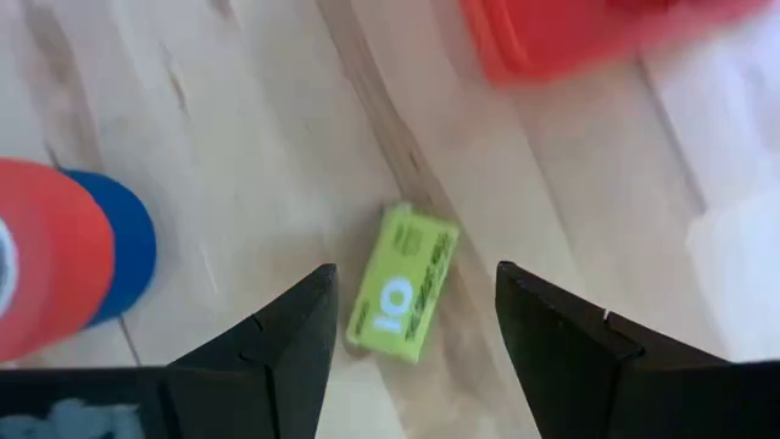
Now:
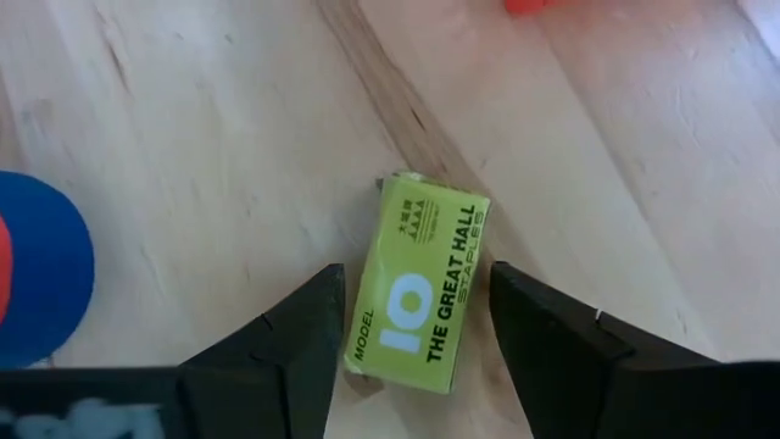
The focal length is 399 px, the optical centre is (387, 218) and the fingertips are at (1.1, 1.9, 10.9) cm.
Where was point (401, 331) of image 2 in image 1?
[388, 317]
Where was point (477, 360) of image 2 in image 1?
[439, 341]
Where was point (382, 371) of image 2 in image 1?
[372, 344]
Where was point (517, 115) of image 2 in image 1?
[488, 164]
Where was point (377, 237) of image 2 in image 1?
[376, 250]
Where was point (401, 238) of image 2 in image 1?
[394, 252]
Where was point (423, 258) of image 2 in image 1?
[408, 268]
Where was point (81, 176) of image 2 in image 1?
[146, 177]
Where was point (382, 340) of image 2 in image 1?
[374, 323]
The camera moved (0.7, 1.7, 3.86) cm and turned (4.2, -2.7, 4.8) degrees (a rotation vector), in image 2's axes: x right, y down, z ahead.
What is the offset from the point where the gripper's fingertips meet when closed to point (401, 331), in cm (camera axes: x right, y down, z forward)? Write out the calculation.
Same point in image 1: (388, 317)
Lens distortion: small
Without the rotation = (388, 317) rotated by (-4.2, 2.7, -4.8) degrees = (417, 348)
Disparity in y = 348 - 331 = 17 px
Pixels from centre = 348 - 218 = 130 px
Depth = (focal length · move down - pixels from centre · move ahead) / disparity = (399 · 1.7 - 130 · 3.86) / 17 = (678.3 - 501.8) / 17 = 176.5 / 17 = 10.4 cm
Right of the camera = (x - centre x) · depth / focal length = (401 - 387) · 10.4 / 399 = 0.4 cm
Down from the camera = (y - centre y) · depth / focal length = (331 - 218) · 10.4 / 399 = 2.9 cm
From the fingertips = (right, down, depth) - fingertips = (0.4, 2.9, 10.4) - (1.1, 1.9, 10.9) = (-0.7, 1.0, -0.5) cm
Between the fingers? yes
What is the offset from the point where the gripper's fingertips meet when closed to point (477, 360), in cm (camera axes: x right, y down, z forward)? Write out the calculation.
Same point in image 1: (439, 341)
Lens distortion: small
Without the rotation = (439, 341) rotated by (-4.2, 2.7, -4.8) degrees = (472, 369)
Disparity in y = 369 - 360 = 9 px, too small to triangulate
Estimated depth ≈ 11.3 cm
Right of the camera = (x - centre x) · depth / focal length = (477 - 387) · 11.3 / 399 = 2.5 cm
Down from the camera = (y - centre y) · depth / focal length = (360 - 218) · 11.3 / 399 = 4.0 cm
From the fingertips = (right, down, depth) - fingertips = (2.5, 4.0, 11.3) - (1.1, 1.9, 10.9) = (1.4, 2.1, 0.4) cm
Between the fingers? no
